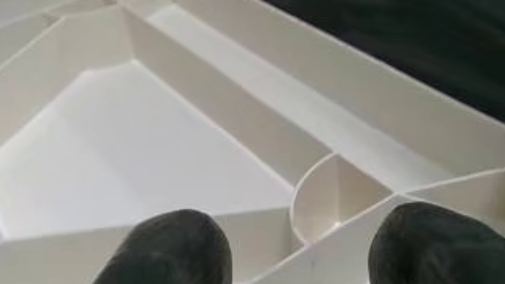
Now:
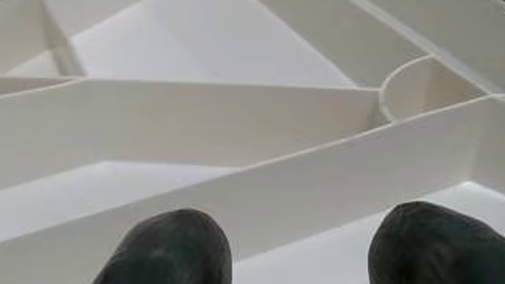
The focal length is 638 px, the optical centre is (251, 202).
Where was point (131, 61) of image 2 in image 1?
[37, 190]
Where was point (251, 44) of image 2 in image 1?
[158, 149]
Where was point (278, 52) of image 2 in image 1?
[185, 155]
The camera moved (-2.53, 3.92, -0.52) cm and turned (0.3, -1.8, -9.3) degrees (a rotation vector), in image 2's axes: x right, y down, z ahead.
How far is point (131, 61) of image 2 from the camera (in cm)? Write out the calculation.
Same point in image 1: (37, 190)
Lens distortion: small
Corrected for the turn = (37, 190) rotated by (-0.3, 1.8, 9.3) degrees = (63, 161)
Disparity in y = 161 - 61 = 100 px
Pixels from centre = 161 - 202 = -41 px
Depth = (focal length * move down - pixels from centre * move ahead) / disparity = (638 * 3.92 - (-41) * (-0.52)) / 100 = (2500.96 - 21.32) / 100 = 2479.64 / 100 = 24.8 cm
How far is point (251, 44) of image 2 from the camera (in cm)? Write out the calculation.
Same point in image 1: (158, 149)
Lens distortion: small
Corrected for the turn = (158, 149) rotated by (-0.3, 1.8, 9.3) degrees = (188, 140)
Disparity in y = 140 - 44 = 96 px
Pixels from centre = 140 - 202 = -62 px
Depth = (focal length * move down - pixels from centre * move ahead) / disparity = (638 * 3.92 - (-62) * (-0.52)) / 96 = (2500.96 - 32.24) / 96 = 2468.72 / 96 = 25.7 cm
